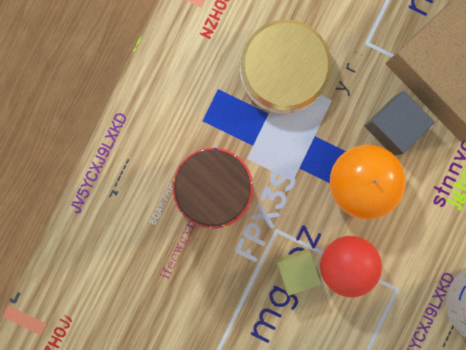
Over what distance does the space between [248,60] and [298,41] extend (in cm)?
4.9

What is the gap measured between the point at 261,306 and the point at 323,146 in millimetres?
166

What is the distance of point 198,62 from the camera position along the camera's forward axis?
0.69 m

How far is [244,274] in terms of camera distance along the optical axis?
68.0 centimetres

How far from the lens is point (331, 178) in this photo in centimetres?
64.7

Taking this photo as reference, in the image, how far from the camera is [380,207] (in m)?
0.63

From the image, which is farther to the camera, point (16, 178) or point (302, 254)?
point (16, 178)

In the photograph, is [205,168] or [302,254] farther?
[302,254]

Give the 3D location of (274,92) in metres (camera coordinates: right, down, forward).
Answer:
(0.038, -0.076, 0.650)

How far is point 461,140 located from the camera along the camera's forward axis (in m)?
0.68

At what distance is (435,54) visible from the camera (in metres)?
0.64

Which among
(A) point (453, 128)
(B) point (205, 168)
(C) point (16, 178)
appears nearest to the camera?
(B) point (205, 168)

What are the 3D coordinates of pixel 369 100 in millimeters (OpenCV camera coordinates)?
(133, -72, 686)

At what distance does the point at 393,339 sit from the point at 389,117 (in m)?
0.21

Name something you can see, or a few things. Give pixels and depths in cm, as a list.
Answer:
- can (285, 66): 65.1 cm
- ball (351, 266): 62.5 cm

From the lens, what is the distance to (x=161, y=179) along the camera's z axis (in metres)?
0.68

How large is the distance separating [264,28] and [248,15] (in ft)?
0.14

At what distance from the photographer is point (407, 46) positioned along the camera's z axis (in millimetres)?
635
